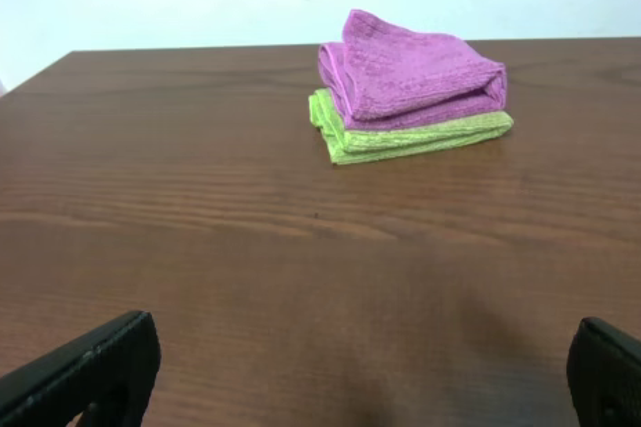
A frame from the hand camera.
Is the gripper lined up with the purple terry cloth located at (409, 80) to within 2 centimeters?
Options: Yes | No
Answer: No
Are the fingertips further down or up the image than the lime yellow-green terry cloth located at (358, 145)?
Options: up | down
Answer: down
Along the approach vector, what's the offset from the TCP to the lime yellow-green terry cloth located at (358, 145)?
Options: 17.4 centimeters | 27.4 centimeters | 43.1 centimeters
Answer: 27.4 centimeters
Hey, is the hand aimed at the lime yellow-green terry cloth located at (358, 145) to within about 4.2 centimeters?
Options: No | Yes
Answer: No
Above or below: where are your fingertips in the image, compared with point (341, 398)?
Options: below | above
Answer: above
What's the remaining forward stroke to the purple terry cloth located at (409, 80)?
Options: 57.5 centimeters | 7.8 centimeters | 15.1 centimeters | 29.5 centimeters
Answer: 29.5 centimeters
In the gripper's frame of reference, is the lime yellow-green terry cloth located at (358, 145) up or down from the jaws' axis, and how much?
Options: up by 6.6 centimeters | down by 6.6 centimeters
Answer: down by 6.6 centimeters
